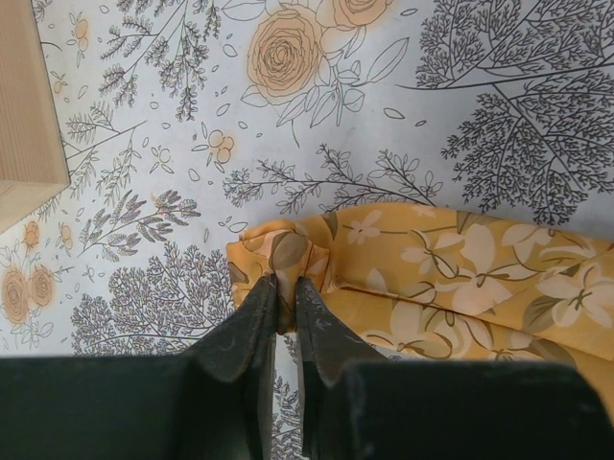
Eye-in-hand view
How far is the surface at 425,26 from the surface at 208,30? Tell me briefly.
~10.8cm
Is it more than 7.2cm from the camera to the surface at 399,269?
Yes.
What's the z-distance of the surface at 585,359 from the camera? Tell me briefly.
Maybe 12.3cm.
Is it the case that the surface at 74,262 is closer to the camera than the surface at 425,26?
No.
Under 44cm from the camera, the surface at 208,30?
Yes.
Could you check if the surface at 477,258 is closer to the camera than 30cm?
Yes.
